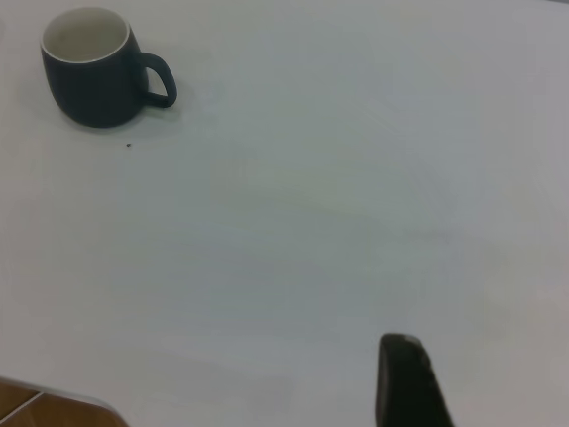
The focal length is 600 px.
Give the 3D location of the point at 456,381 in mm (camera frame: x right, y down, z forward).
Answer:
(129, 127, 462)

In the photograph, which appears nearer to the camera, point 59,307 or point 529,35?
point 59,307

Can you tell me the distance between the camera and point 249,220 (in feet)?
1.758

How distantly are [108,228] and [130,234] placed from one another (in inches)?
0.82

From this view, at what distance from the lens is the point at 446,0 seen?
686 millimetres

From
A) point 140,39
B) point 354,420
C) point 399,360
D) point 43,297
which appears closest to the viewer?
point 399,360

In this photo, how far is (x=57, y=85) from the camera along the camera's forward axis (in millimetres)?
555

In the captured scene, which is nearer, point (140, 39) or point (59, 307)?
point (59, 307)

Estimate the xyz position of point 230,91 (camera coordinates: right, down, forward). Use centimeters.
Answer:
(-5.5, -12.5, 61.5)

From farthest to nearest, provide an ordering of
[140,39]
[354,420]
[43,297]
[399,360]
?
[140,39] → [43,297] → [354,420] → [399,360]

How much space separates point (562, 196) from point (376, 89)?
0.662 ft

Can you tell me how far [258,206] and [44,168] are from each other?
20.6cm

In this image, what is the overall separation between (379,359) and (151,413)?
176 millimetres

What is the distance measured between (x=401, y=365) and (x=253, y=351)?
374 mm

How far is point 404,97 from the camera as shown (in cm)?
61.2

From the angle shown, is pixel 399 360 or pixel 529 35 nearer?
pixel 399 360

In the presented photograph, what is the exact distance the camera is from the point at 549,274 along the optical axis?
50.9 cm

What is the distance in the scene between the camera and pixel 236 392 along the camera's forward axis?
1.498 ft

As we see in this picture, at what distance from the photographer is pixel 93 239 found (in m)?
0.525

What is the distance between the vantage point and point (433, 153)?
1.887 feet

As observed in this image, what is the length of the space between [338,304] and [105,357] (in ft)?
0.620

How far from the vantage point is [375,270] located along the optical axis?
0.510m

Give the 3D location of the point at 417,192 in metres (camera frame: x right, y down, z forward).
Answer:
(0.121, -0.019, 0.552)
